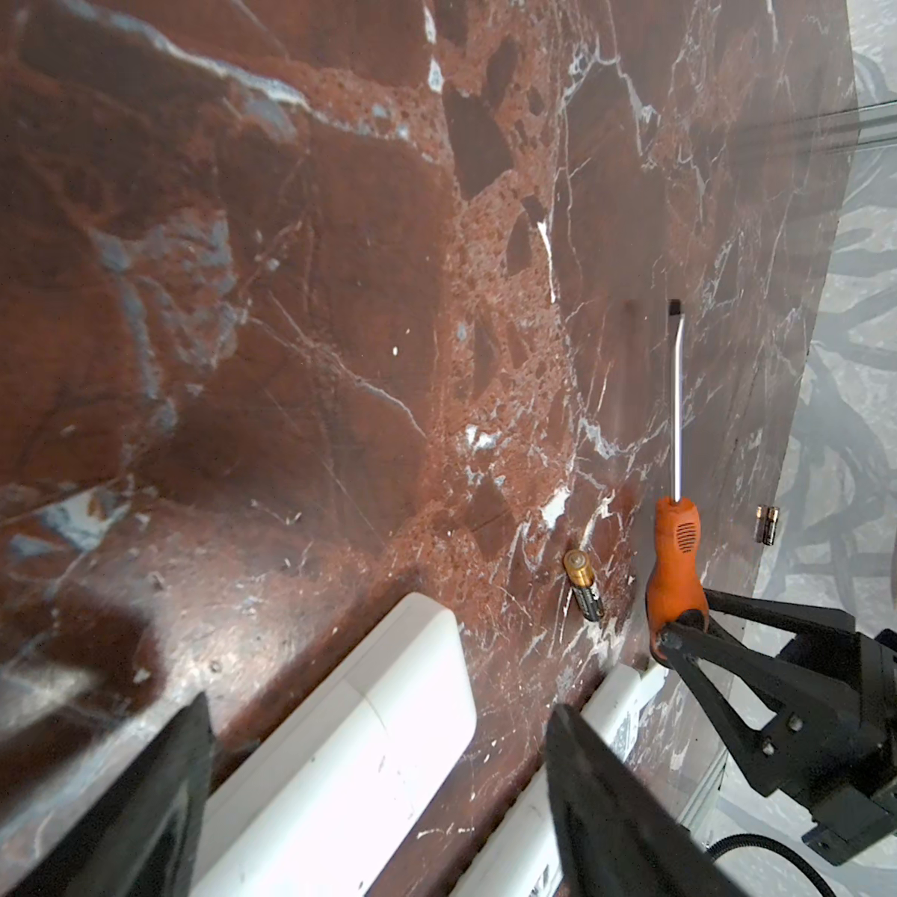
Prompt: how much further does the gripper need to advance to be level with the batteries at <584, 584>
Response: approximately 11.4 centimetres

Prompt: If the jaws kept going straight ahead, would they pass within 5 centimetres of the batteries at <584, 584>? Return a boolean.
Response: false

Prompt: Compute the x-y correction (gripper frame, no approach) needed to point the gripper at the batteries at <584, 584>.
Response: right: 9.5 centimetres / down: 6.5 centimetres

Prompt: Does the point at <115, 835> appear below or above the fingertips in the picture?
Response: below

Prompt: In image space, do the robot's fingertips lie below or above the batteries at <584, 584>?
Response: below

